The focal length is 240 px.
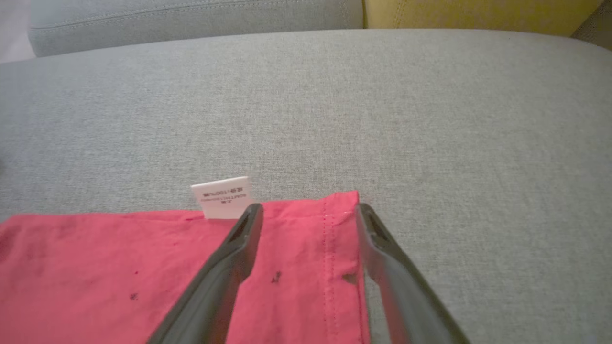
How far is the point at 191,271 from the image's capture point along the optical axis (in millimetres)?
125

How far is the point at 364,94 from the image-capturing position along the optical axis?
183mm

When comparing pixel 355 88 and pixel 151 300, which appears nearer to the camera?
pixel 151 300

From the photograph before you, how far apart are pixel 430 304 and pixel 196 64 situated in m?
0.248

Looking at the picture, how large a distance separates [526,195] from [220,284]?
18.2 centimetres

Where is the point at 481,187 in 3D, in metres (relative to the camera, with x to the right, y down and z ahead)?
(0.110, -0.003, 0.147)

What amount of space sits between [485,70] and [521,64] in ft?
0.136

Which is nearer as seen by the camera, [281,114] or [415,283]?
[415,283]

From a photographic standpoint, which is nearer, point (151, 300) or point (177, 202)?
point (151, 300)

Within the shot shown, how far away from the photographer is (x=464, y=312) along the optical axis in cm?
12.0

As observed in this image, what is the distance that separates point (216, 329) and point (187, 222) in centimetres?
8.9

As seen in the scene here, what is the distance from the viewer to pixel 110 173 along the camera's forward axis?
6.19 inches

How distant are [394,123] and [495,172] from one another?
73mm

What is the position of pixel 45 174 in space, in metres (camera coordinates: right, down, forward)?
(-0.187, -0.012, 0.160)

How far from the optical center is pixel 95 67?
0.218 metres

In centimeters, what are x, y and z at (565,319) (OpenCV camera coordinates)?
(13.8, 6.9, 11.7)

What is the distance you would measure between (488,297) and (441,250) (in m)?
0.033

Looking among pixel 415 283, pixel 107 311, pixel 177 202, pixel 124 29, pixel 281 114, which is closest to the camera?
pixel 415 283

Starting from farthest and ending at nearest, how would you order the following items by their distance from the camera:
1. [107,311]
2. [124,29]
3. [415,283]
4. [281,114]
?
[124,29]
[281,114]
[107,311]
[415,283]

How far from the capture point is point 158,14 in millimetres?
326

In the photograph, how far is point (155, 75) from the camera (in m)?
0.205

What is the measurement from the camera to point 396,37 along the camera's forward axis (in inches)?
8.96

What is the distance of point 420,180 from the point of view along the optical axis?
14.9 cm
